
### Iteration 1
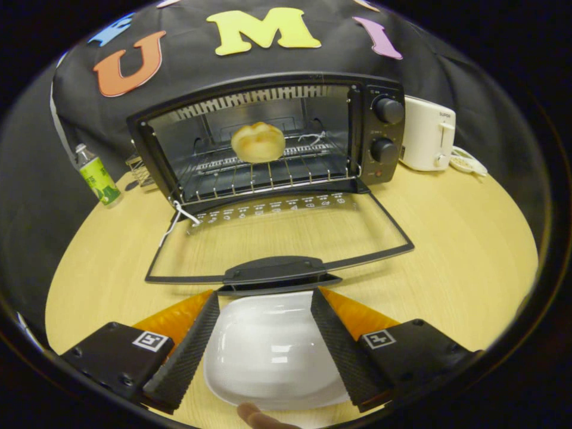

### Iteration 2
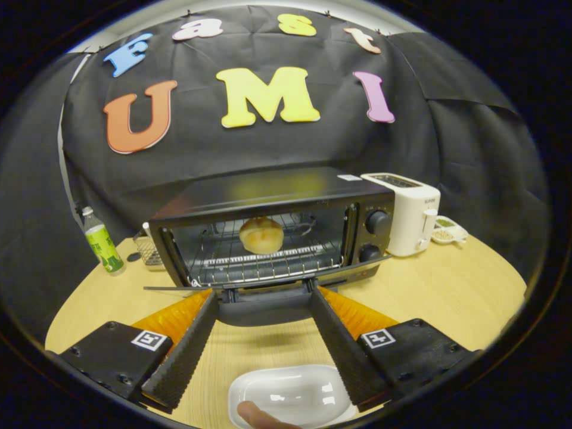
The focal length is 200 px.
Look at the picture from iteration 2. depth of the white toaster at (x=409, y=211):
0.317 metres
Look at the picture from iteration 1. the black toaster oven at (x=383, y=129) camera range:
0.194 metres
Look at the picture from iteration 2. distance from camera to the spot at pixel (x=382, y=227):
0.239 metres
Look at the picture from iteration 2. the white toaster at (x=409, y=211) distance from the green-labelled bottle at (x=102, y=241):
0.662 metres
